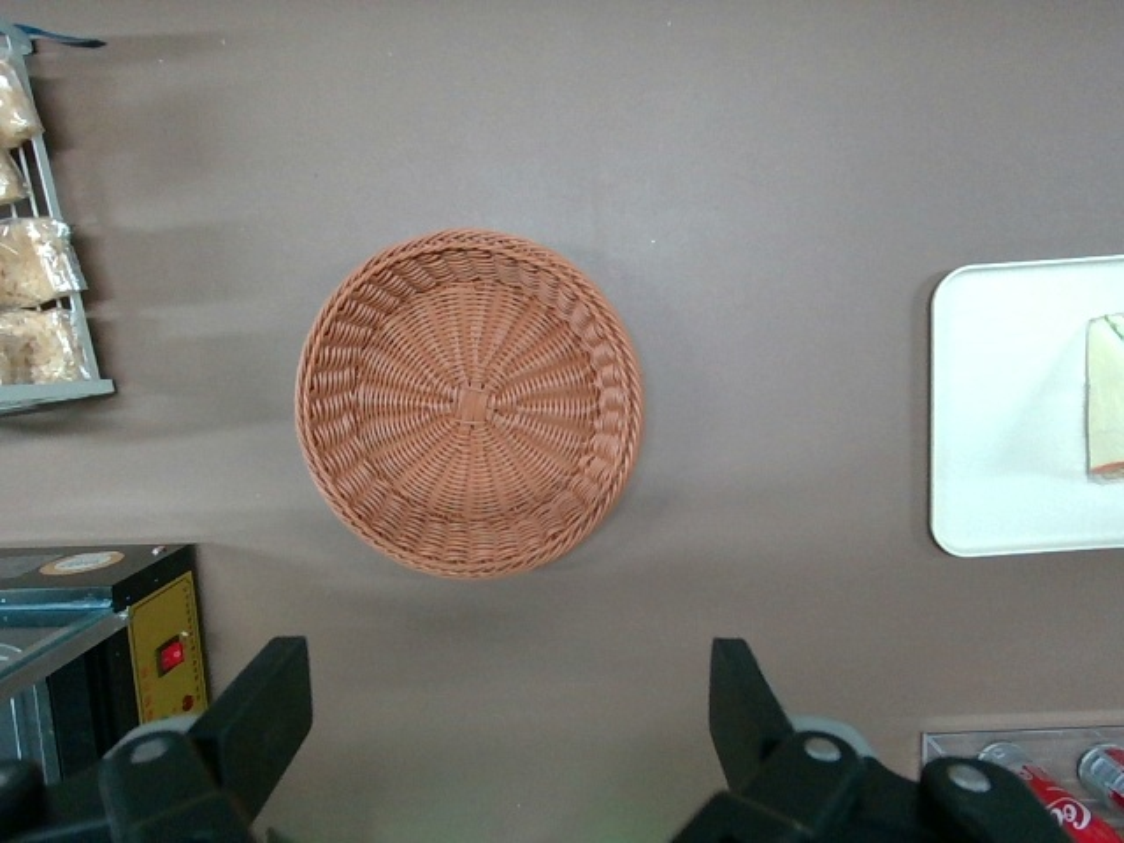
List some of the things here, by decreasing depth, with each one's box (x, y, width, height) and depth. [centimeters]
- white rectangular tray: [931, 256, 193, 301]; 61.8 cm
- round wicker basket: [297, 230, 346, 348]; 61.4 cm
- packaged bread: [0, 309, 90, 76]; 58.5 cm
- packaged bread: [0, 218, 84, 89]; 57.3 cm
- black yellow machine: [0, 544, 209, 239]; 51.9 cm

